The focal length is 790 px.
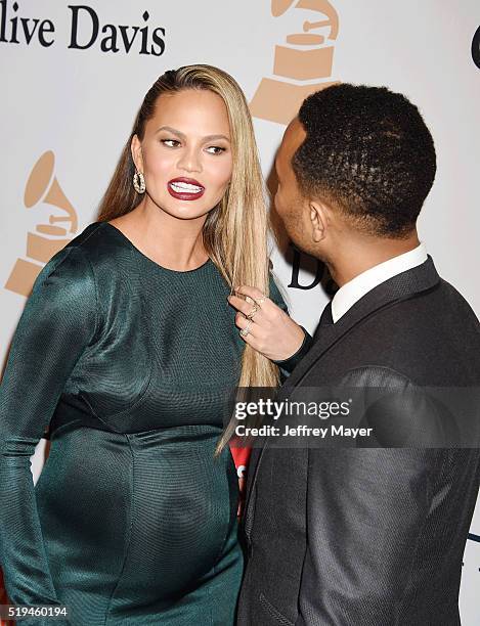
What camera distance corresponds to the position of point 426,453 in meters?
1.06

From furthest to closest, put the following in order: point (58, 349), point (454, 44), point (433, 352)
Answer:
point (454, 44)
point (58, 349)
point (433, 352)

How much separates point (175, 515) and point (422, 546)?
1.84 feet

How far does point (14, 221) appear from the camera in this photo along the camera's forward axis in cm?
224

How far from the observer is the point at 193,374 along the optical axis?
1.57 meters

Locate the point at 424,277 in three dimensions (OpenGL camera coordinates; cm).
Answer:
(29, 5, -122)

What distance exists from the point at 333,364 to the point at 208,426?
54cm

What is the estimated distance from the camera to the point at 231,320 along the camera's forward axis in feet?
5.62

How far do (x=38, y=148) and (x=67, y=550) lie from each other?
1.15 m

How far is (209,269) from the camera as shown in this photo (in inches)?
68.1

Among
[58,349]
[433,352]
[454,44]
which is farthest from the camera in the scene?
[454,44]

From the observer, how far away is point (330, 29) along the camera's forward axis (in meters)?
2.09

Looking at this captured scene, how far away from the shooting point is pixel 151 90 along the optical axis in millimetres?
1646

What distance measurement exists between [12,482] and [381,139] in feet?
2.96

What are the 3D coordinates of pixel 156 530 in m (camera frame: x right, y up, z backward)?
(-0.16, -0.43, -1.54)

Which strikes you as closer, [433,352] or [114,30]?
[433,352]

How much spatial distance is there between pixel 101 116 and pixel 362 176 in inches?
45.9

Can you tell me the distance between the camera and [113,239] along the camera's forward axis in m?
1.56

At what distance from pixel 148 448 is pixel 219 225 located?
0.55m

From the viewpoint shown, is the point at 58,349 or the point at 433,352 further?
the point at 58,349

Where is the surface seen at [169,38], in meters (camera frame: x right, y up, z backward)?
(-0.19, 0.74, -2.12)

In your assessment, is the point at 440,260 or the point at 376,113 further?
the point at 440,260

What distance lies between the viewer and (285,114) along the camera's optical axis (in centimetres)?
212
